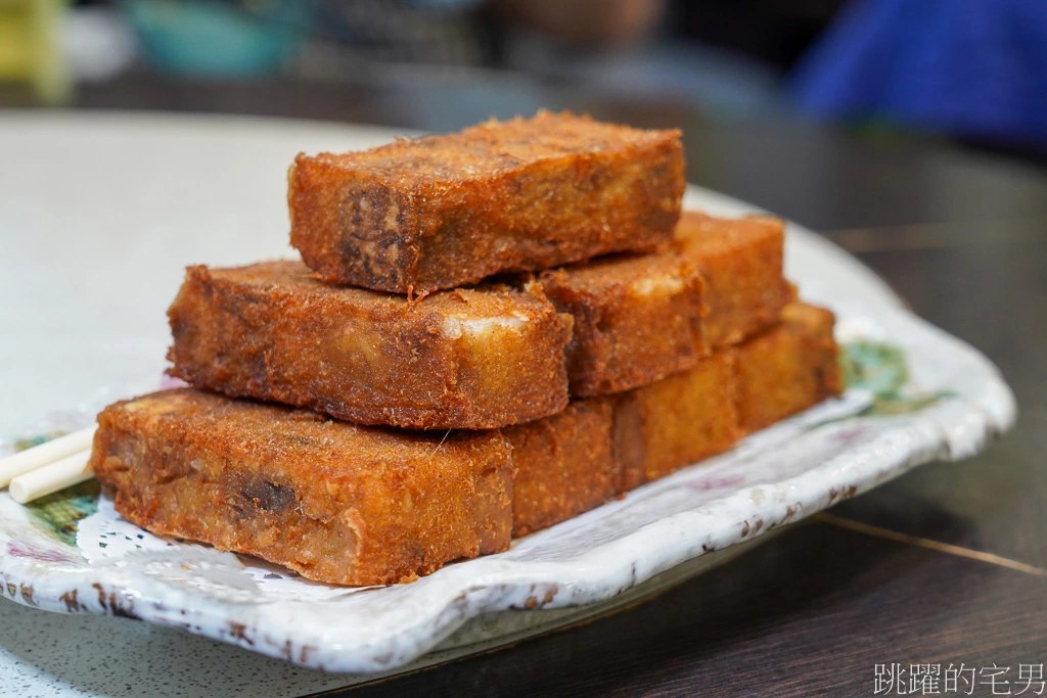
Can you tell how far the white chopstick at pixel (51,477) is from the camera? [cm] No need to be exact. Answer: 29 cm.
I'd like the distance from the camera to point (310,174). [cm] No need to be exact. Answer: 29 cm.
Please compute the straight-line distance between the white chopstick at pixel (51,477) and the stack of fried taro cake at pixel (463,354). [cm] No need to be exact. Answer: 8 cm.
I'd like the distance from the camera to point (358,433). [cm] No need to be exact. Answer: 28 cm.
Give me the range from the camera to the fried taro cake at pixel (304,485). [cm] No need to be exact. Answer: 26 cm.
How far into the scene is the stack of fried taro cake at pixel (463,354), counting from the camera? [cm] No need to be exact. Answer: 27 cm.
